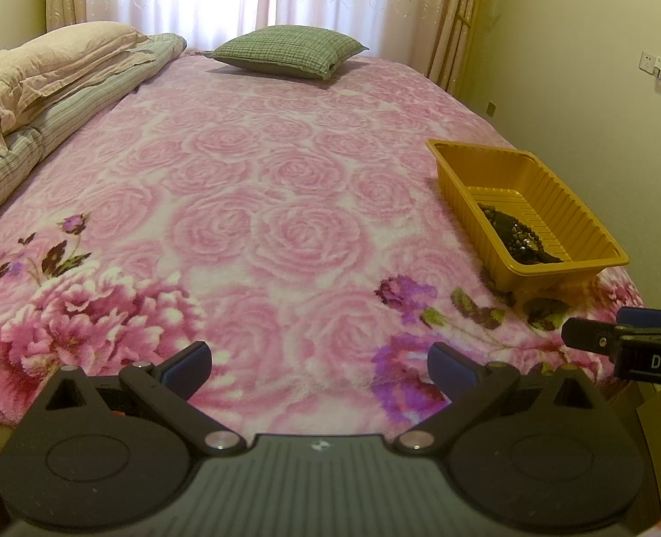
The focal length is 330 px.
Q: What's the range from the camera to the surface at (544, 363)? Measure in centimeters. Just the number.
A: 25.0
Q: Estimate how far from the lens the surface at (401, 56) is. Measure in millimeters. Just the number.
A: 1688
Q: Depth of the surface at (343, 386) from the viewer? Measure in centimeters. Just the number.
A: 22.0
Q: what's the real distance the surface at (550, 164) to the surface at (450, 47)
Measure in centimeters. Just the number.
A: 94.8
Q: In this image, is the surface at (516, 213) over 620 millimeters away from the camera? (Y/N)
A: N
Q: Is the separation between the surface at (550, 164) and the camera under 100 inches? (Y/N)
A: Y
